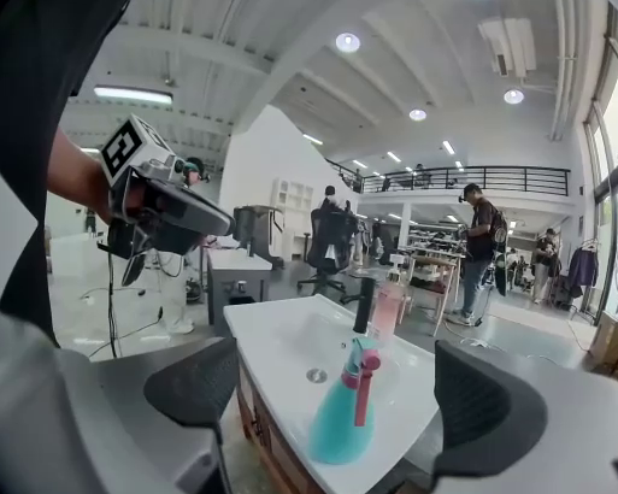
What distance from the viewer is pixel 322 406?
18.9 cm

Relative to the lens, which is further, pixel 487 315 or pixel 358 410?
pixel 487 315

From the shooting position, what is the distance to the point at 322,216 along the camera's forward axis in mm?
2043

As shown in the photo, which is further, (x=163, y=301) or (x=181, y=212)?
(x=163, y=301)

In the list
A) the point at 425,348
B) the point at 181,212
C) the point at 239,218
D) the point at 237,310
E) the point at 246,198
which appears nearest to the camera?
the point at 181,212

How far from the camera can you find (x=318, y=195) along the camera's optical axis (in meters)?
5.036

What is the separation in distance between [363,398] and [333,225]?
6.373ft

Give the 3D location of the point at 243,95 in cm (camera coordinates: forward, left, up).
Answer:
(229.3, 104.4, 229.3)

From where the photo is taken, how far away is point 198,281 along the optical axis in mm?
2733

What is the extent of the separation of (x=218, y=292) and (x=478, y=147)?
765.8cm

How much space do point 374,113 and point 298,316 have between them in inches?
304.64

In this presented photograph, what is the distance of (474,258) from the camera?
1482 millimetres

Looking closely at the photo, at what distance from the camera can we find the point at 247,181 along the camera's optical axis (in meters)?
3.665

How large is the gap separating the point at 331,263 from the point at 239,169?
267.5cm

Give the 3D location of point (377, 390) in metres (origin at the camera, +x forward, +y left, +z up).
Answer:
(0.308, -0.139, -0.308)

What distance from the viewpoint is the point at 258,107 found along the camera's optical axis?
7.346 feet

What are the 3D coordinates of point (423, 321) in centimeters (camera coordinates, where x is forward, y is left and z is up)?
(166.3, -122.9, -81.1)

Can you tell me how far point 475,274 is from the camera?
4.869 feet

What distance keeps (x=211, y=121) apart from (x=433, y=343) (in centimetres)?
486.8

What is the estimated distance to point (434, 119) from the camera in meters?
4.836

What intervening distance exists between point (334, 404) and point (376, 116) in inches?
319.83

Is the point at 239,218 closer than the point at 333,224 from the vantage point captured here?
No

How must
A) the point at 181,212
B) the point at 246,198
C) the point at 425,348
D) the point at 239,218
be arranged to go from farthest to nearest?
the point at 246,198, the point at 239,218, the point at 425,348, the point at 181,212
